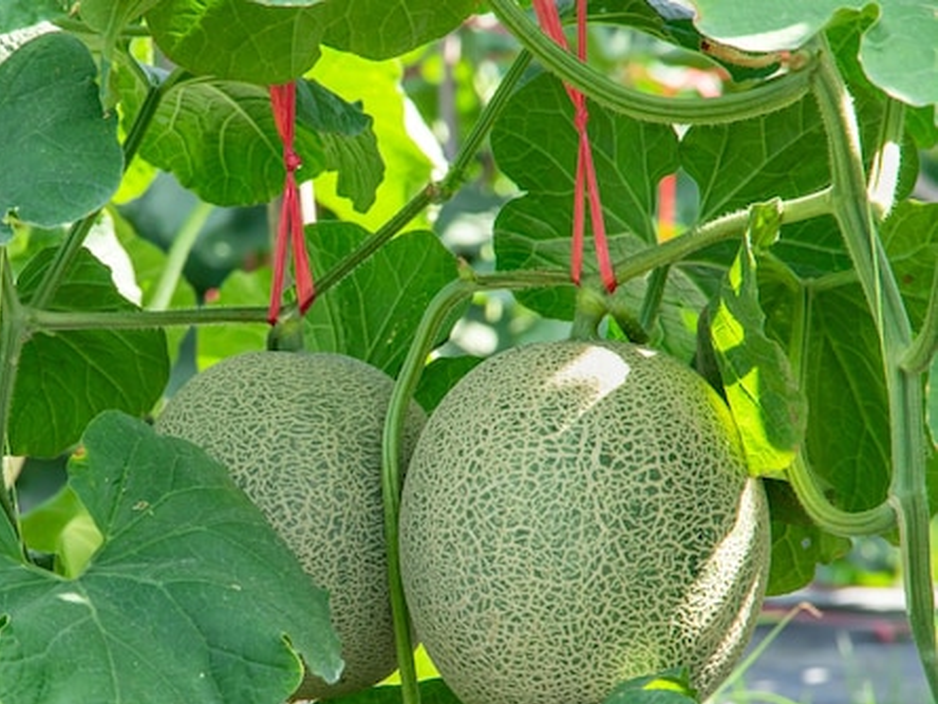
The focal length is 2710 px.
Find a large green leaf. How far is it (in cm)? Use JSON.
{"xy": [91, 637], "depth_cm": 94.9}
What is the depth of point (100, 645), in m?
0.948
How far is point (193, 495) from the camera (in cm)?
101.3
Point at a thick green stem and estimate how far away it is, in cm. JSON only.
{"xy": [391, 491], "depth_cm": 103.7}
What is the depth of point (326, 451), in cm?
106.1
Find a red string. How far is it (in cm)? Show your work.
Location: (290, 210)
Edges: (286, 83), (301, 313)
Size in pixels = sqrt((301 - 286)**2 + (313 - 83)**2) = 230 px
Physical size ~ 9.9 cm
Depth = focal length * physical size / size in pixels = 2710 * 9.9 / 230 = 116.6 cm
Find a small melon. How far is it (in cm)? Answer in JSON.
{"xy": [582, 529], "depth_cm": 97.9}
